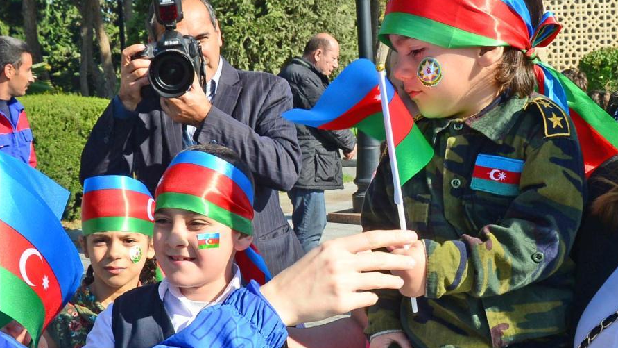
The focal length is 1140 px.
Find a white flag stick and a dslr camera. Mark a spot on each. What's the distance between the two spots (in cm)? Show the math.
White flag stick: pixel (392, 161), depth ≈ 141.2 cm
Dslr camera: pixel (172, 44), depth ≈ 227.3 cm
Offset across the image ≈ 44.2 cm
Depth offset = 227.3 − 141.2 = 86.1 cm
Straight-line distance = √(offset across the image² + depth offset²) = √(44.2² + 86.1²) = 96.8 cm
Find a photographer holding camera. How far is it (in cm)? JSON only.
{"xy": [197, 110], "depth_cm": 230.6}
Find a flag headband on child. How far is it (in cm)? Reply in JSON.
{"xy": [462, 6], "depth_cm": 141.3}
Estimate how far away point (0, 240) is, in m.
1.295
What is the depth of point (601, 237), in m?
1.360
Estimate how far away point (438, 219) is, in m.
1.462
